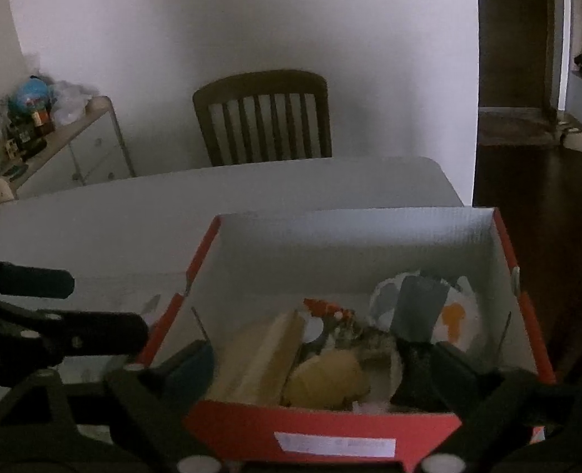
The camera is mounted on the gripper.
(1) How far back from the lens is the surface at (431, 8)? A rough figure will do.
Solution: I'd say 109 centimetres.
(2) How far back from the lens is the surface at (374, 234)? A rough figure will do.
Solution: I'd say 39 centimetres.
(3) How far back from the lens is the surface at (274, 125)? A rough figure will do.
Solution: I'd say 135 centimetres.
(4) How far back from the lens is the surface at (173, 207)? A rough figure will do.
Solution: I'd say 68 centimetres.
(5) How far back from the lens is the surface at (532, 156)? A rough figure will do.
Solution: I'd say 217 centimetres.
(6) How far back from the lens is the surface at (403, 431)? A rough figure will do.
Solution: I'd say 22 centimetres.
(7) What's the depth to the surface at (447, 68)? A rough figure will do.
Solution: 120 centimetres or so.
